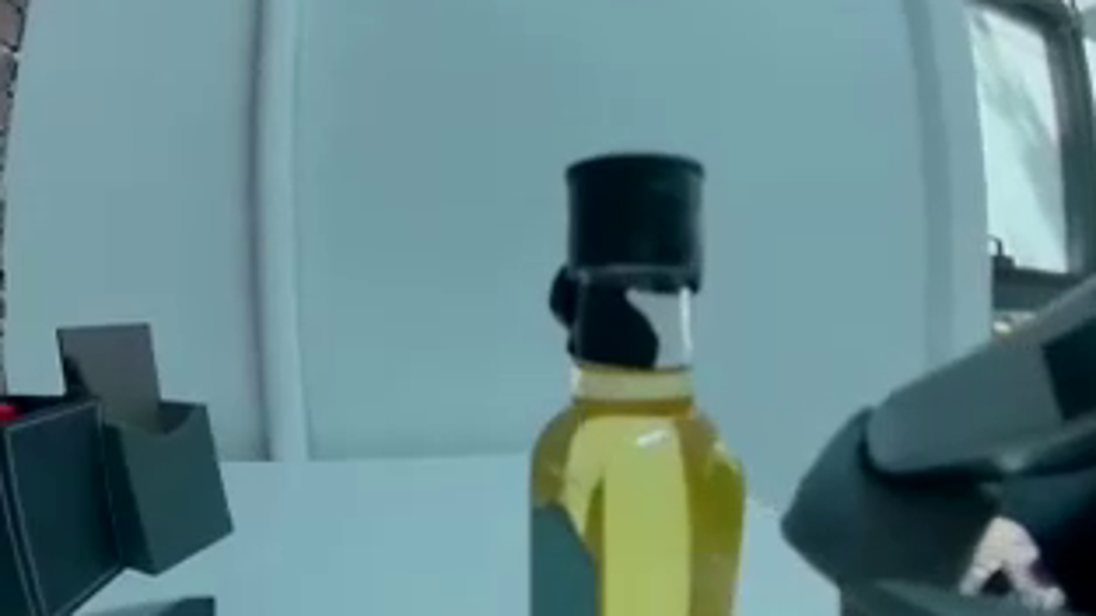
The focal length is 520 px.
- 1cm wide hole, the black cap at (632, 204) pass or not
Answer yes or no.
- No
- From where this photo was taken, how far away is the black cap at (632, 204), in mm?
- 110mm.
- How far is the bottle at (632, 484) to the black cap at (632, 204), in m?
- Roughly 0.060m.
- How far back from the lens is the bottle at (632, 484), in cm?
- Approximately 10.6cm.
